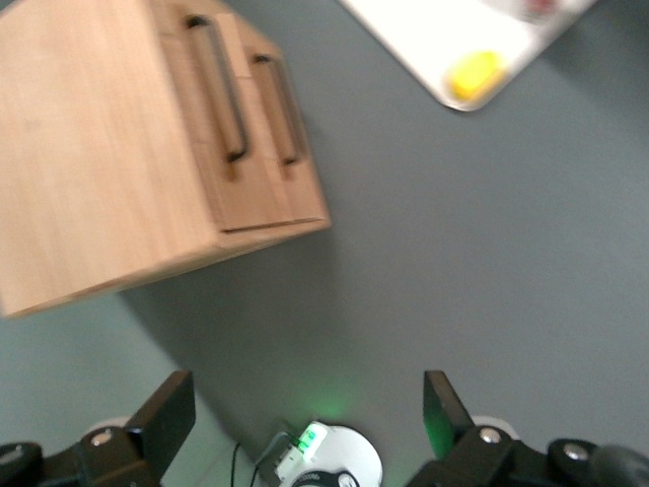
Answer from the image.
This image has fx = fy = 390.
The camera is 65.5 centimeters above the table.
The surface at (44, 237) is 34.3 centimeters above the table.
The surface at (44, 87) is 34.1 centimeters above the table.
